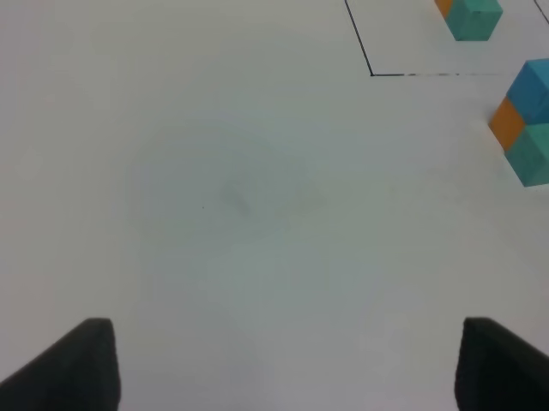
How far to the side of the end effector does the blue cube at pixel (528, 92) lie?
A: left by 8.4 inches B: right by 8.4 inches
B: right by 8.4 inches

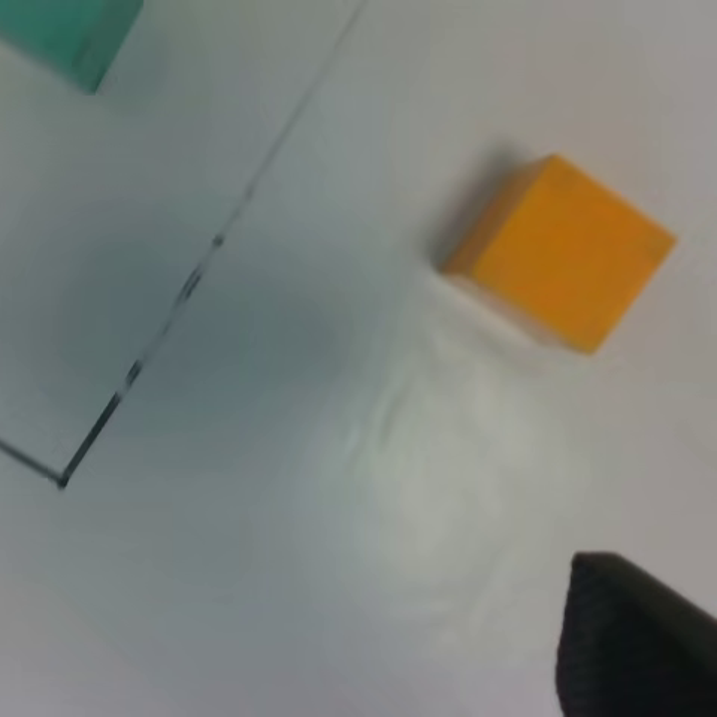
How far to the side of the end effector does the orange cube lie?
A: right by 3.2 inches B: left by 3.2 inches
A: right by 3.2 inches

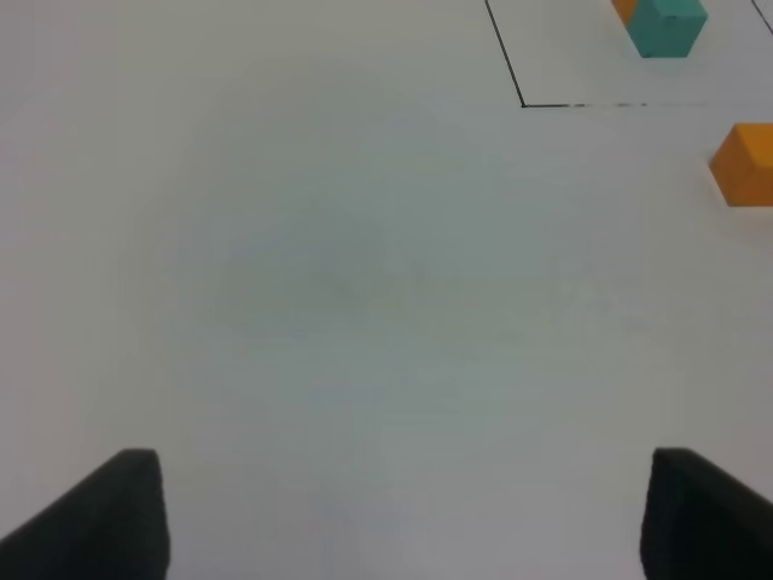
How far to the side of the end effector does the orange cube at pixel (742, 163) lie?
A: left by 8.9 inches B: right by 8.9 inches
B: right by 8.9 inches

